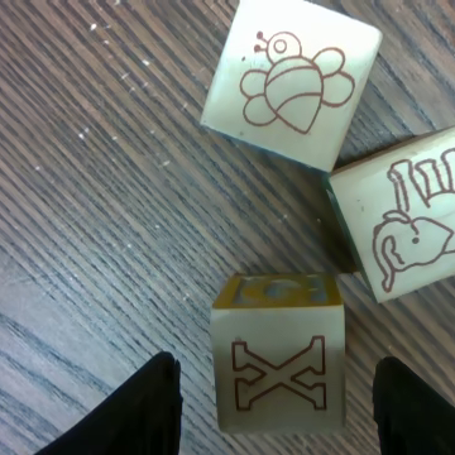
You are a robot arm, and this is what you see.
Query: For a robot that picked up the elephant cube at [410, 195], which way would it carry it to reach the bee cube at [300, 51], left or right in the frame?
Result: left
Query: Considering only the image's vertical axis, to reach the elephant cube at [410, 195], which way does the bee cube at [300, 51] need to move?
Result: down
